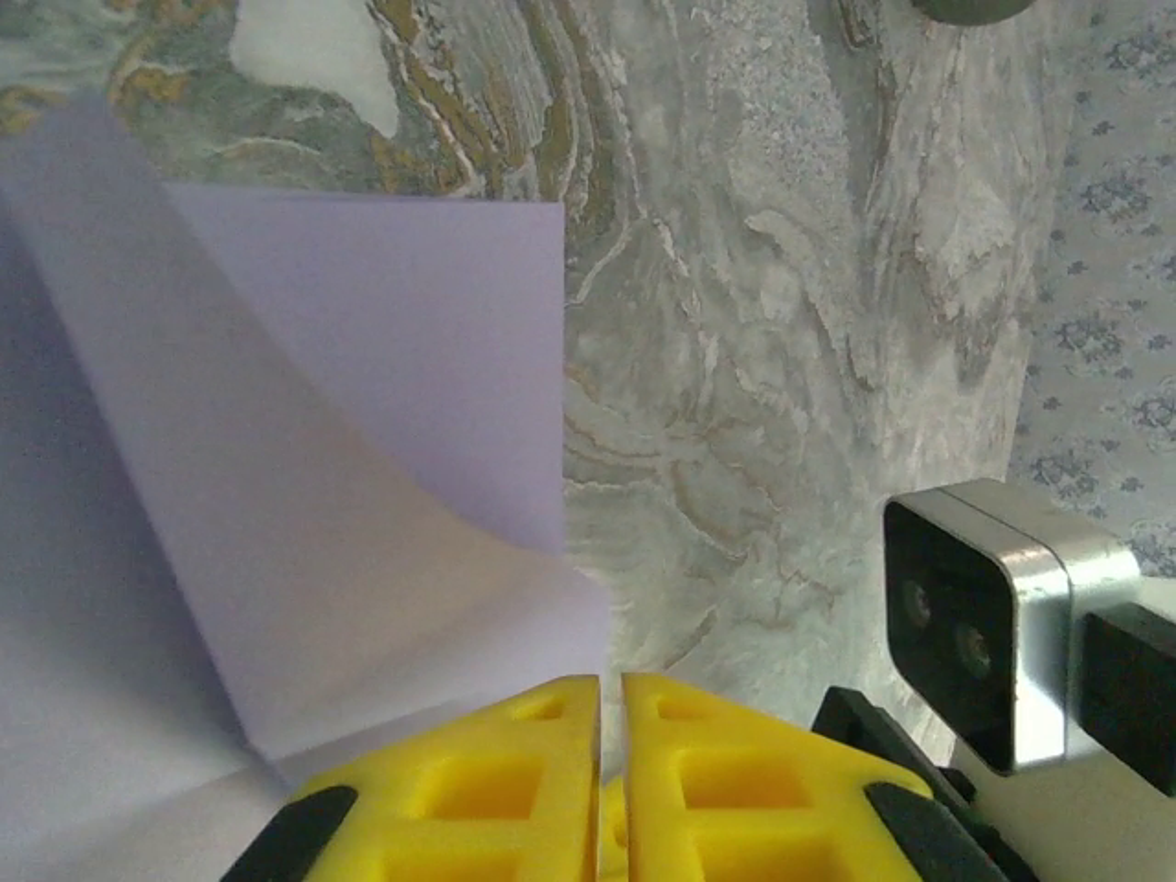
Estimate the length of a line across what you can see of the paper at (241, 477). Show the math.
Physical span ≈ 7.5 cm
Endpoints: (19, 477), (559, 477)
Span in pixels = 559 - 19 = 540 px
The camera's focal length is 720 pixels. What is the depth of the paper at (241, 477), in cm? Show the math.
Depth = focal length · physical span / span in pixels = 720 · 7.5 / 540 = 10.0 cm
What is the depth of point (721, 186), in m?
0.158
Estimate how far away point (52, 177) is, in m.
0.065
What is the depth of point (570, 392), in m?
0.129
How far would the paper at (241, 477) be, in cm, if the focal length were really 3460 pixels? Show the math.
Depth = focal length · physical span / span in pixels = 3460 · 7.5 / 540 = 48.1 cm
